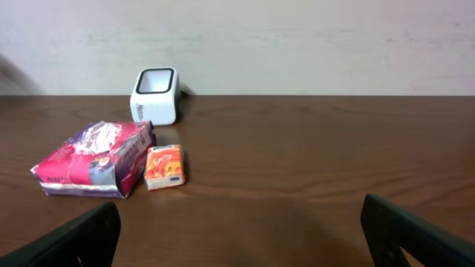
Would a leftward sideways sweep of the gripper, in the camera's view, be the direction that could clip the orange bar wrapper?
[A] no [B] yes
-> B
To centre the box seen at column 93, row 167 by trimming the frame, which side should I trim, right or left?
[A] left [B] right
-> B
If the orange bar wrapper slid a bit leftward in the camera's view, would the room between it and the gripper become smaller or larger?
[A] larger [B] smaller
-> A
